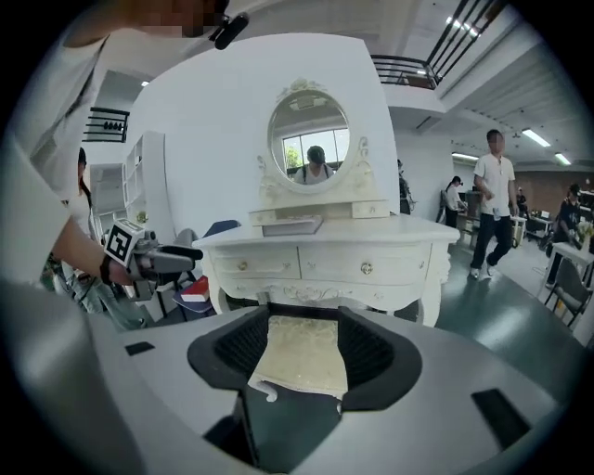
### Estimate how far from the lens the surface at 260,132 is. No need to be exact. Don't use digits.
Seven hundred twenty-two millimetres

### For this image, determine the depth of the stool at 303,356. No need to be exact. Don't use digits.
Three hundred fifty-three millimetres

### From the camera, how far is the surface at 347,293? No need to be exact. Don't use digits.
Four hundred fifteen millimetres

